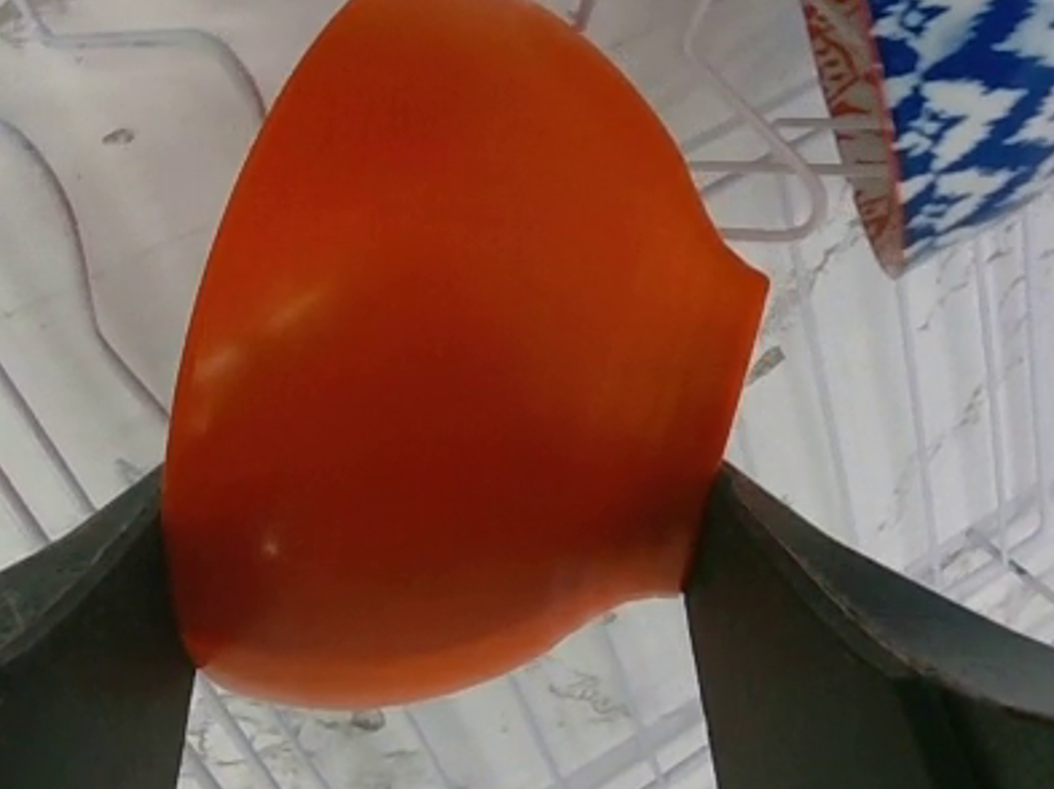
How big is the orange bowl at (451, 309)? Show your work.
Physical span ≈ 9.2 cm
Edge pixels: (364, 707), (562, 21)
Span in the image = √((562 − 364)² + (707 − 21)²) = 714 px
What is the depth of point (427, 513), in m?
0.116
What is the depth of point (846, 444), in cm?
34.9
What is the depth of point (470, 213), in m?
0.117
